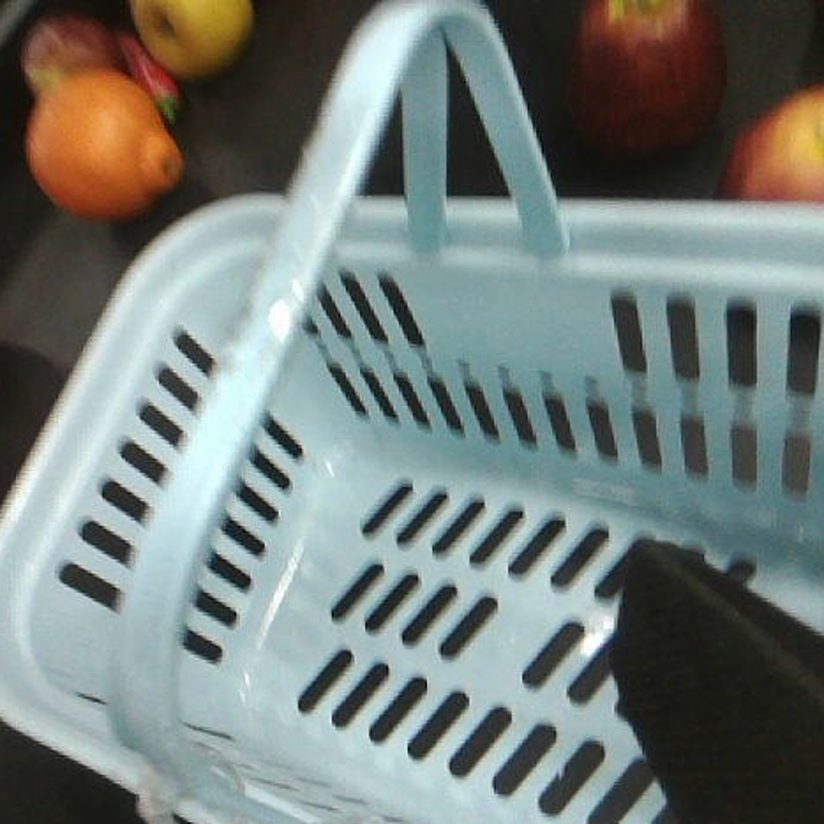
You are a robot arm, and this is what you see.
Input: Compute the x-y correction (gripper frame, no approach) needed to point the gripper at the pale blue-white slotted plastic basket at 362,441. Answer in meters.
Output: 0.035 meters right; 0.109 meters down
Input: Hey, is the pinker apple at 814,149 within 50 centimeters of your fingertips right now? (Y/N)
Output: Y
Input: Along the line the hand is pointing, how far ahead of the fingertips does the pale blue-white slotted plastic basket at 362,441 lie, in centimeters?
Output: 27.9 centimeters
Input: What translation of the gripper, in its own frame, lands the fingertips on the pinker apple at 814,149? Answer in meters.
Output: 0.199 meters right; 0.032 meters up; 0.240 meters forward
